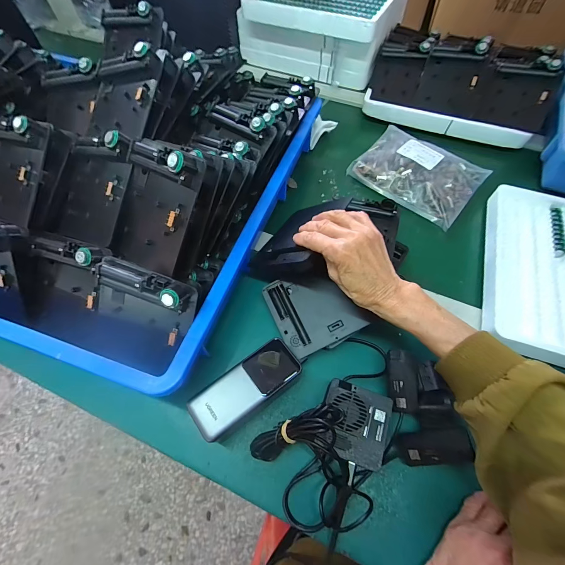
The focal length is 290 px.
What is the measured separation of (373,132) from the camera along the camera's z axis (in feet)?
2.143

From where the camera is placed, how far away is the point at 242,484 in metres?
0.319

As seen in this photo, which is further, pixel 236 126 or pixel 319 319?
pixel 236 126

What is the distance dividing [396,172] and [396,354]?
1.118 feet

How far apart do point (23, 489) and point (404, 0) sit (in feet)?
5.948

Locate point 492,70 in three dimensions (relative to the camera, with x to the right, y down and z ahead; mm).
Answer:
(408, -409, 579)

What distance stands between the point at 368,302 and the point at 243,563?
101.1cm

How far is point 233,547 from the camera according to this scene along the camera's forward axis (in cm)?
86.5

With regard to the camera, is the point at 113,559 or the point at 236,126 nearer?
the point at 236,126

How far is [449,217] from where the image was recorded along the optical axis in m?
0.490

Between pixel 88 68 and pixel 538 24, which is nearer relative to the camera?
pixel 88 68

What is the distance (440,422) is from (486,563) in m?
0.116

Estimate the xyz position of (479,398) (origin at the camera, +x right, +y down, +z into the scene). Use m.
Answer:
(0.168, 0.099, 0.240)

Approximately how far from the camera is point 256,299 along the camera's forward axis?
0.422 meters

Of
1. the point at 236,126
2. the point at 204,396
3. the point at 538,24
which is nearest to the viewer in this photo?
the point at 204,396

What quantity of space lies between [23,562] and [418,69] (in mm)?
1711

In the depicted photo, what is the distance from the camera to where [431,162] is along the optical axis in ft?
1.705

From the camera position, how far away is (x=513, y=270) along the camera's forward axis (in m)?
0.425

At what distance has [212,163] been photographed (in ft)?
1.033

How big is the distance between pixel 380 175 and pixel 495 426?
0.430 m

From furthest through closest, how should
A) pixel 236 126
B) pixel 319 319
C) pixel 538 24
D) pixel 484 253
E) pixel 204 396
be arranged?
pixel 538 24 > pixel 484 253 > pixel 236 126 > pixel 319 319 > pixel 204 396

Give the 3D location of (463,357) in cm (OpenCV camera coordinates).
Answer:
(16.0, 6.7, 25.2)

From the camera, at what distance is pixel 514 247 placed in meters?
0.443
